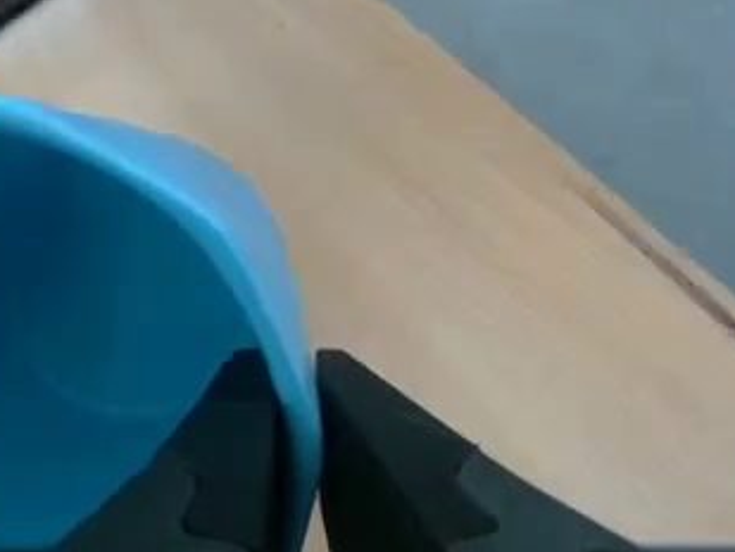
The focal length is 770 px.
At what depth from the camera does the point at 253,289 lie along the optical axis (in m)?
0.087

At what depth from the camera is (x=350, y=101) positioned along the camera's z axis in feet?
0.823

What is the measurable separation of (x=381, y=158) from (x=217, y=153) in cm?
5.3

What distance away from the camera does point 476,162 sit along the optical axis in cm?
23.8

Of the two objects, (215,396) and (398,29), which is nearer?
(215,396)

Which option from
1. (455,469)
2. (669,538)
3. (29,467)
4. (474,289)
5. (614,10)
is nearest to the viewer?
(455,469)

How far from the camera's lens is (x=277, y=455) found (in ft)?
0.271

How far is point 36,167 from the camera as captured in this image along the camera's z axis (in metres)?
0.132

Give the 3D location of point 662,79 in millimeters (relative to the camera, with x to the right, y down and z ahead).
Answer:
(471, -321, 1347)

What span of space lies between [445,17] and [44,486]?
140.8cm

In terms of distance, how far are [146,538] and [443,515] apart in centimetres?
2.5

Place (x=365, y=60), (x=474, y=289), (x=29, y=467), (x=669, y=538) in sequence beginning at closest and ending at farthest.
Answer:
1. (x=29, y=467)
2. (x=669, y=538)
3. (x=474, y=289)
4. (x=365, y=60)

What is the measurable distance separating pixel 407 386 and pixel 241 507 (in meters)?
0.152

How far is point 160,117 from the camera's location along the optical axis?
0.256 metres

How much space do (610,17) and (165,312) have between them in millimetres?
1404

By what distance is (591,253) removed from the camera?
0.737 ft

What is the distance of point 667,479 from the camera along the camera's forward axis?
20.1cm

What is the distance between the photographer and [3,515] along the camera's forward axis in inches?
5.27

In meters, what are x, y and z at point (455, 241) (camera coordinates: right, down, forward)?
(0.024, -0.010, 0.229)

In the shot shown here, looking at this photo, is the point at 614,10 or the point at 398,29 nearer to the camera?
the point at 398,29

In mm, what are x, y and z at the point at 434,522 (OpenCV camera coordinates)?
(5, 20, 66)

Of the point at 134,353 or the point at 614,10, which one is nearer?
the point at 134,353
